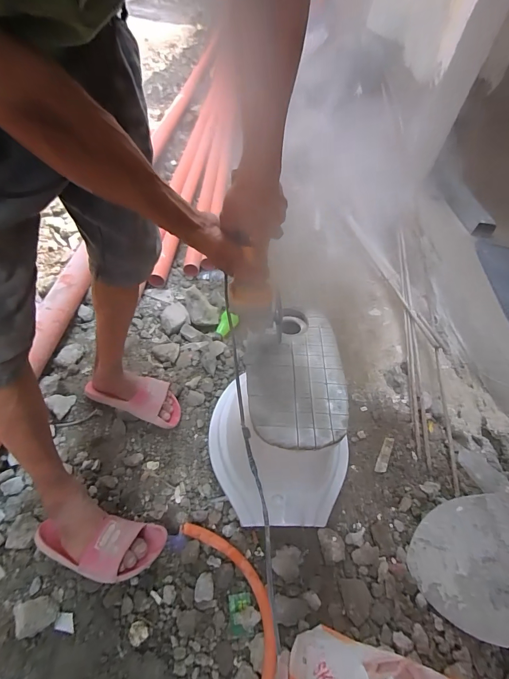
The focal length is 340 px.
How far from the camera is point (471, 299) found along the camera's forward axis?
111.6 centimetres

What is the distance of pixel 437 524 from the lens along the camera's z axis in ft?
2.289

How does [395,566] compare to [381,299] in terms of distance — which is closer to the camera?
[395,566]

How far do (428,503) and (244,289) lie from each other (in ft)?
2.212

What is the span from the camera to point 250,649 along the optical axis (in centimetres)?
59.5

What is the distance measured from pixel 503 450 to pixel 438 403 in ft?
0.607

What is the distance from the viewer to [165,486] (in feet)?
2.536

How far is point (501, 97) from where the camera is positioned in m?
1.252

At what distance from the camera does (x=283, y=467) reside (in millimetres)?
700

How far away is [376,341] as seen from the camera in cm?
111.7

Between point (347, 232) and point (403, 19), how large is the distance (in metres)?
1.047

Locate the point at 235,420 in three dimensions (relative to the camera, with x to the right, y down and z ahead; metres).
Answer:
(-0.046, 0.192, 0.813)

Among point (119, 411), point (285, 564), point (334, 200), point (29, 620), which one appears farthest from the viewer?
point (334, 200)

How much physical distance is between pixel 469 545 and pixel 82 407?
2.960 feet

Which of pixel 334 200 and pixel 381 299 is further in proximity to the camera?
pixel 334 200

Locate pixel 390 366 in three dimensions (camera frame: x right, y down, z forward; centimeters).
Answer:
(42.3, 8.5, 106.4)

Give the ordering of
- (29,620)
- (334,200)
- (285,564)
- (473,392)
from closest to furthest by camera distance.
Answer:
(29,620) → (285,564) → (473,392) → (334,200)

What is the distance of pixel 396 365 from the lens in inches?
42.08

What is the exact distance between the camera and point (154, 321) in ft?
3.536

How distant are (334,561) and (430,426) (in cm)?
46.3

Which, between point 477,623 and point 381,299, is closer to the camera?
point 477,623

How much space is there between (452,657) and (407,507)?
25.5cm

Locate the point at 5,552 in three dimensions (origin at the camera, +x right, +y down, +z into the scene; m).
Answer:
(-0.466, 0.398, 0.641)
